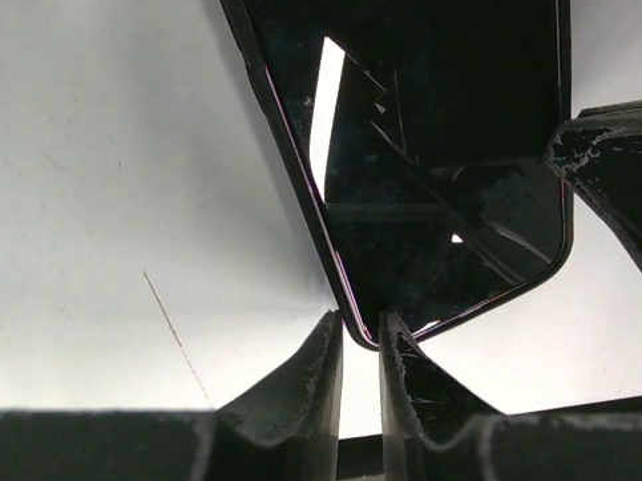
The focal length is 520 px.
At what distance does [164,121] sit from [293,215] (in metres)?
0.038

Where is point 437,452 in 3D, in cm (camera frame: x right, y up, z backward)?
(0.9, -1.7, -4.1)

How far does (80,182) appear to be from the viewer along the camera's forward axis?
12.2cm

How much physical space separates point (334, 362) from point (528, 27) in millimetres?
88

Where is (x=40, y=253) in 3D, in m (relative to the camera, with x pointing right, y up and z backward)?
(-0.066, -0.003, -0.127)

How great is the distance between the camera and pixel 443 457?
42mm

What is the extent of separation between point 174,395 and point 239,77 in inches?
3.69

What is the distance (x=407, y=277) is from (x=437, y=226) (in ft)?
0.056

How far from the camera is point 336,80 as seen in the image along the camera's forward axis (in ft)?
0.366

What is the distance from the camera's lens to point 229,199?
0.433 feet

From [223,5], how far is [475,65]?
56mm

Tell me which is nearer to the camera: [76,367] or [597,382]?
[76,367]

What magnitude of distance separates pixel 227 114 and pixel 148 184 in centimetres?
2.5

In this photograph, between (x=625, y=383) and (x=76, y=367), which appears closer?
(x=76, y=367)

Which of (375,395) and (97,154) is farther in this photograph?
(375,395)

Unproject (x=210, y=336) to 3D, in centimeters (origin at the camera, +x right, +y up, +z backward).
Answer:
(-3.1, -2.7, -14.9)

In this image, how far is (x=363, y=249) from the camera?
136mm

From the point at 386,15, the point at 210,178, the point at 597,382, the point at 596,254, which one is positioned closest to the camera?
the point at 386,15

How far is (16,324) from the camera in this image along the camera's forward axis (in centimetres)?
13.4

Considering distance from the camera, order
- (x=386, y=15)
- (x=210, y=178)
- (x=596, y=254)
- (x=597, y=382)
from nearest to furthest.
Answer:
(x=386, y=15)
(x=210, y=178)
(x=596, y=254)
(x=597, y=382)

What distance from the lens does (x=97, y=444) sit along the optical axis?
0.034 meters

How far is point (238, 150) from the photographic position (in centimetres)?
12.7

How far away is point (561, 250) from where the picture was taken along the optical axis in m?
0.154
